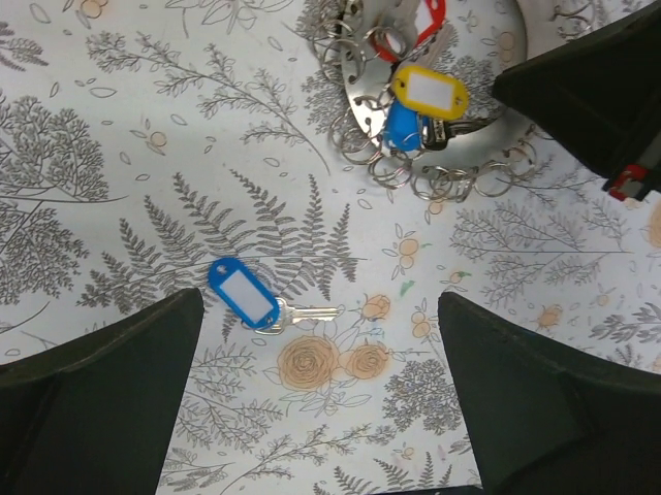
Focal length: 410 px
Would a hand coming straight in from the right edge of the frame pass the blue tag near x=232, y=281's horizontal position before reaching the yellow tag near x=432, y=93's?

no

Would pulling the blue tag near x=232, y=281 toward the yellow tag near x=432, y=93 mean dragging it to the left in the image?

no

